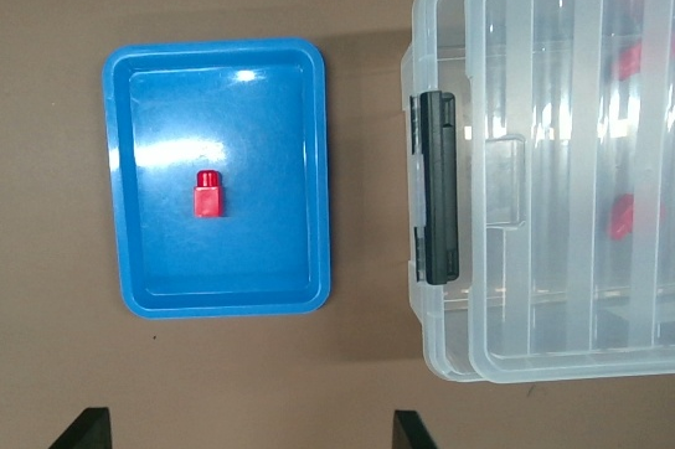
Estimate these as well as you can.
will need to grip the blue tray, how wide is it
That'd be about 26.3 cm.
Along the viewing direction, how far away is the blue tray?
60.0 cm, roughly.
